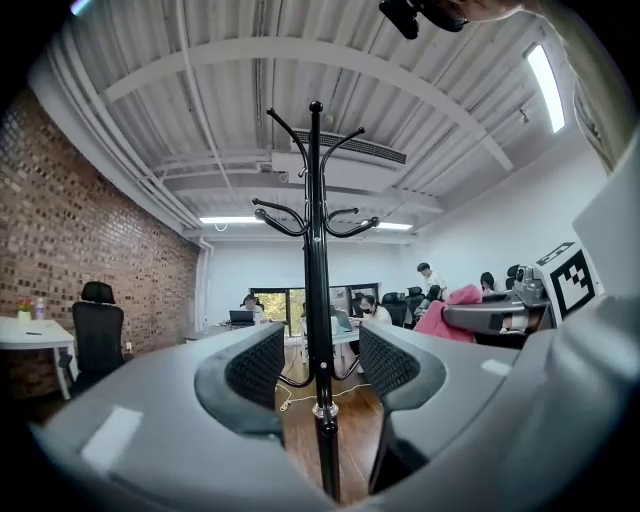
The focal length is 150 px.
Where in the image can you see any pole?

<320, 300>

